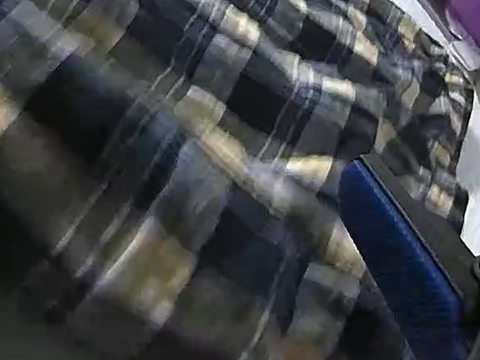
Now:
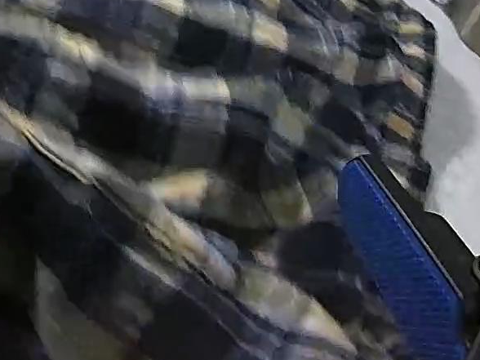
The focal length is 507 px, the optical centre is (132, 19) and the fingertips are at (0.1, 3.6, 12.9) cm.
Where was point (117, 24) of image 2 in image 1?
[256, 7]
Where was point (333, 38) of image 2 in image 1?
[407, 67]
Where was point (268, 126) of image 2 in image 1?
[375, 130]
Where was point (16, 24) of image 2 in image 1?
out of view
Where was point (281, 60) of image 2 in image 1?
[371, 74]
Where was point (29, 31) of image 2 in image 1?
out of view
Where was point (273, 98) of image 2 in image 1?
[378, 105]
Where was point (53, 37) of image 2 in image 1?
[218, 7]
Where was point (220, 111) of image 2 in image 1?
[343, 106]
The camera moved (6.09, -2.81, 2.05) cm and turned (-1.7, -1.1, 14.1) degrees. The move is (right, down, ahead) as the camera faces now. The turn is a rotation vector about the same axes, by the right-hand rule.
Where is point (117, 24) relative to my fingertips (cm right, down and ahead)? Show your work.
In image 1: (256, 7)
Lens distortion: small
Corrected for the turn = (256, 7) rotated by (1.7, 1.1, -14.1) degrees = (258, -39)
Parallax in x = 258 − 117 = 141 px
Pixels from centre = 258 − 132 = 126 px
Depth = (focal length × move right − pixels from centre × move ahead) ÷ parallax = (507 × 6.09 − 126 × 2.05) ÷ 141 = (3087.63 − 258.3) ÷ 141 = 2829.33 ÷ 141 = 20.1 cm
Right of the camera = (x − centre x) × depth ÷ focal length = (117 − 132) × 20.1 ÷ 507 = -0.6 cm
Down from the camera = (y − centre y) × depth ÷ focal length = (24 − 19) × 20.1 ÷ 507 = 0.2 cm
Offset = (right, down, depth) − fingertips = (-0.6, 0.2, 20.1) − (0.1, 3.6, 12.9) = (-0.7, -3.4, 7.2) cm
Between the fingers? no
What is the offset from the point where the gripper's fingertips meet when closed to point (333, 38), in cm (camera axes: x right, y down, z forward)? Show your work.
In image 1: (407, 67)
Lens distortion: too large to triangulate
Depth ≈ 23.0 cm
Right of the camera ≈ 9.7 cm
Down from the camera ≈ 0.9 cm
Offset = (right, down, depth) − fingertips = (9.7, 0.9, 23.0) − (0.1, 3.6, 12.9) = (9.6, -2.7, 10.1) cm
Between the fingers? no
